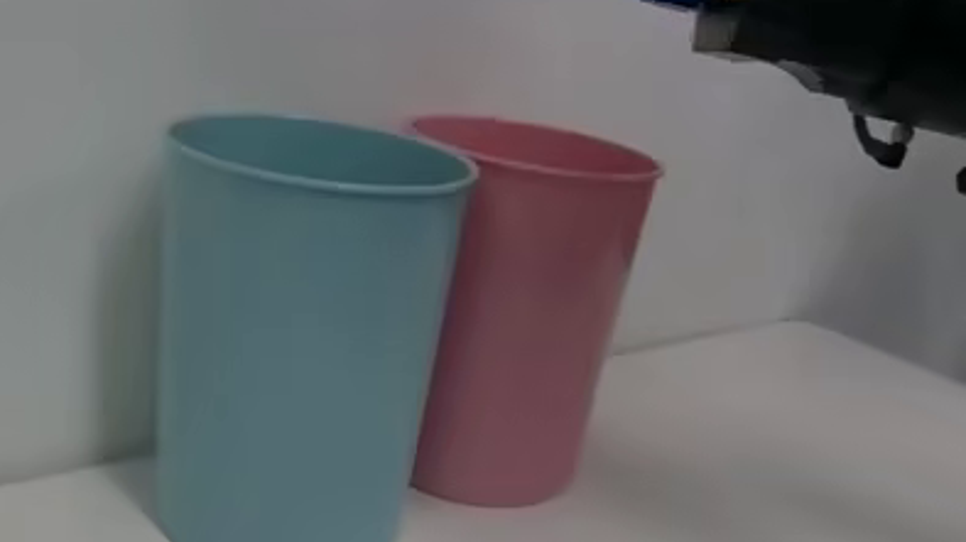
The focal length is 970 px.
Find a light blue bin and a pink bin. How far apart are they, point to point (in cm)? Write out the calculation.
Light blue bin: at (302, 310), depth ≈ 43.6 cm
Pink bin: at (547, 251), depth ≈ 52.5 cm
Difference in the image plane ≈ 13.3 cm
Depth difference = 52.5 - 43.6 = 8.9 cm
Total distance = √(difference in the image plane² + depth difference²) = √(13.3² + 8.9²) = 16.0 cm
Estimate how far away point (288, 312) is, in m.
0.437
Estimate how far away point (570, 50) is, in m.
0.690
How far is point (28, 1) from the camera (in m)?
0.473
